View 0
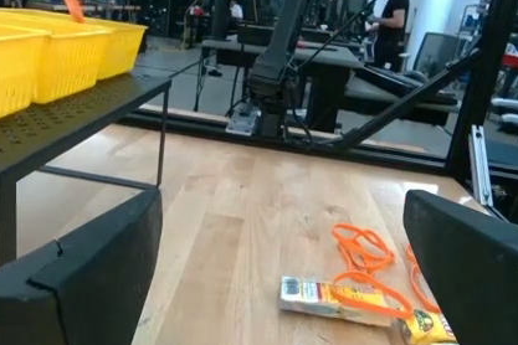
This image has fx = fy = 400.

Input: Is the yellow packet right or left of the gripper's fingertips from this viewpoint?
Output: Right
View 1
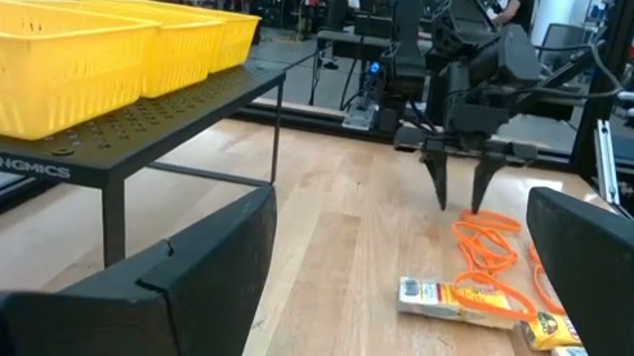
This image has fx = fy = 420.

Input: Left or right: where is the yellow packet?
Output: Right
